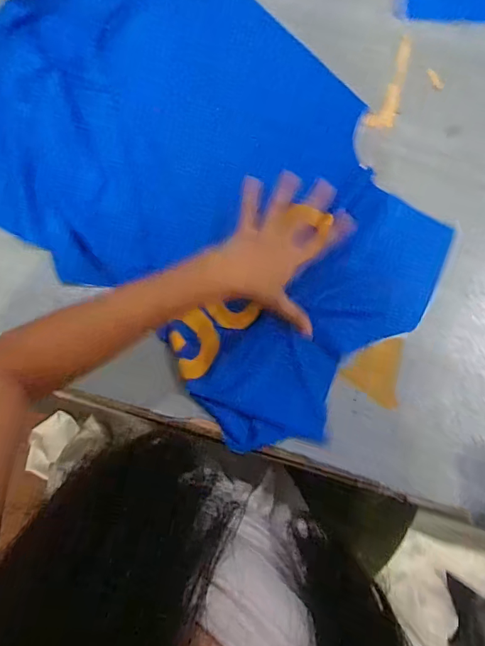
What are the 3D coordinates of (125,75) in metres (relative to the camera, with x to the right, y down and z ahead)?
(-0.140, -0.298, 0.518)

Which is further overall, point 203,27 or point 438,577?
point 438,577

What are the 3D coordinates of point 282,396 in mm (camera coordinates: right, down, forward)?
(40, 73, 456)

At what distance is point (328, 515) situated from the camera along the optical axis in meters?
0.65

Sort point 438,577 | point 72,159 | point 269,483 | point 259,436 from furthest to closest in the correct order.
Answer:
point 438,577
point 269,483
point 72,159
point 259,436

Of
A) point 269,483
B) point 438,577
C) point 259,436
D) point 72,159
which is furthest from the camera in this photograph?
point 438,577

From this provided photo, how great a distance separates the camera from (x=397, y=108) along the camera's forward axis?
53.4 cm

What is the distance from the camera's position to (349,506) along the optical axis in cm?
64.0

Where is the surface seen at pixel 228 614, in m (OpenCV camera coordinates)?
(-0.007, 0.153, 0.248)

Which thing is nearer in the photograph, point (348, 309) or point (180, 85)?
point (348, 309)

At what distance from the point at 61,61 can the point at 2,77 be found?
0.228 ft

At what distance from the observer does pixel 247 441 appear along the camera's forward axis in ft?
1.44

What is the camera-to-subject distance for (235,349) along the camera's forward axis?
457 millimetres

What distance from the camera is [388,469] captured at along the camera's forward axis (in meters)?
0.46

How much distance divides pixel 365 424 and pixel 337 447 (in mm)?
38

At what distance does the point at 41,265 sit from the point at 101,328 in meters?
0.16

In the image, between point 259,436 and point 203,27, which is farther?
point 203,27

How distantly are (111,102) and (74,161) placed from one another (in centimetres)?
8.7

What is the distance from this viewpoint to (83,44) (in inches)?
20.25

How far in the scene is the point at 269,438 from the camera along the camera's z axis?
0.45m

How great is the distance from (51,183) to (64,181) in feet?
0.04

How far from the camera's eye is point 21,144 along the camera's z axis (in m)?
0.49

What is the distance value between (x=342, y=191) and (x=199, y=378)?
0.26 metres
